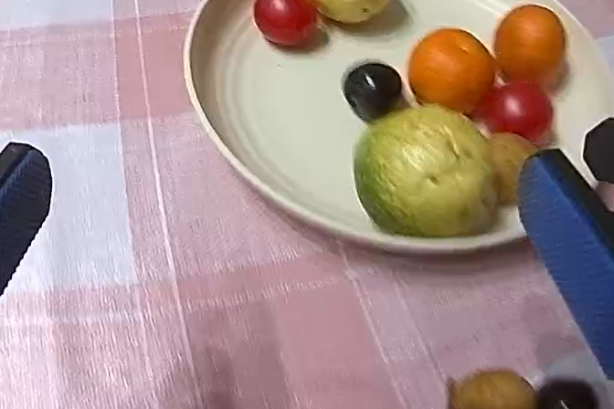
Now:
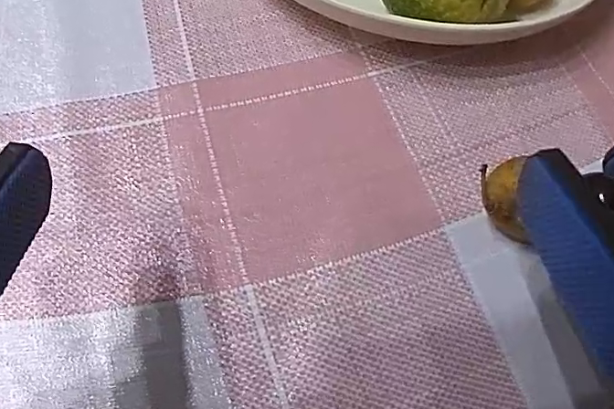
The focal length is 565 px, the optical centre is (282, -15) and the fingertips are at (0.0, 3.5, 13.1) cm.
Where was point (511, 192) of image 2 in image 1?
[475, 407]
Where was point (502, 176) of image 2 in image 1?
[469, 393]
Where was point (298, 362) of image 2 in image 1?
out of view
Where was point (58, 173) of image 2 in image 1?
[43, 357]
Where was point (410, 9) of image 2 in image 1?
[390, 223]
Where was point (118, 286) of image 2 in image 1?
out of view
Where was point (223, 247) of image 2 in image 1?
out of view
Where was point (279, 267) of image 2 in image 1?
out of view
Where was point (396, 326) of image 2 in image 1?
out of view
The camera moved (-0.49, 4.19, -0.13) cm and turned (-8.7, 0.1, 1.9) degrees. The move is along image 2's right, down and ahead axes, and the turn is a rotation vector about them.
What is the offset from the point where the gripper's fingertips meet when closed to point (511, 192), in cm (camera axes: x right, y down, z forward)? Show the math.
Same point in image 1: (475, 407)
Lens distortion: too large to triangulate
Depth: about 13.9 cm
Right of the camera: about 6.3 cm
Down from the camera: about 5.7 cm
Offset = (right, down, depth) - fingertips = (6.3, 5.7, 13.9) - (0.0, 3.5, 13.1) = (6.3, 2.2, 0.8) cm
If I closed now, would that point be between the fingertips? no
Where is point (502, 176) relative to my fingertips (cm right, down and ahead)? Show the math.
Same point in image 1: (469, 393)
Lens distortion: too large to triangulate
Depth: about 14.4 cm
Right of the camera: about 6.2 cm
Down from the camera: about 5.4 cm
Offset = (right, down, depth) - fingertips = (6.2, 5.4, 14.4) - (0.0, 3.5, 13.1) = (6.2, 1.9, 1.3) cm
If I closed now, would that point be between the fingertips? no
